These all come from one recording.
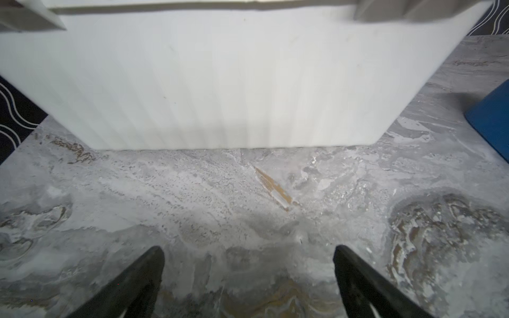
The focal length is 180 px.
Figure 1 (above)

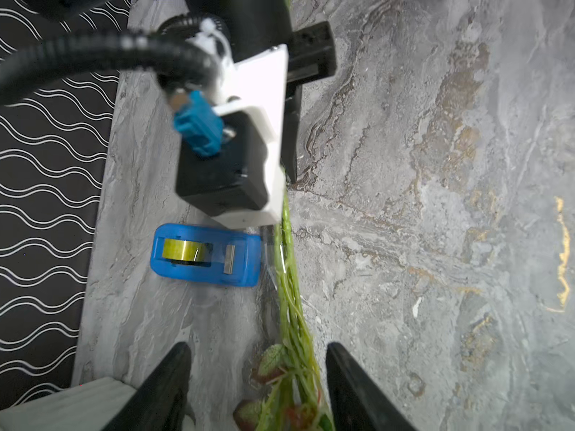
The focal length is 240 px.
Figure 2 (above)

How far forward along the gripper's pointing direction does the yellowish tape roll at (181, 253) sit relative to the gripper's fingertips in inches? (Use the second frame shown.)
4.9 inches
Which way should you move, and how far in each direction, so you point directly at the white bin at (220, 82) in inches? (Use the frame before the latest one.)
Left by 0.8 inches, then up by 2.8 inches
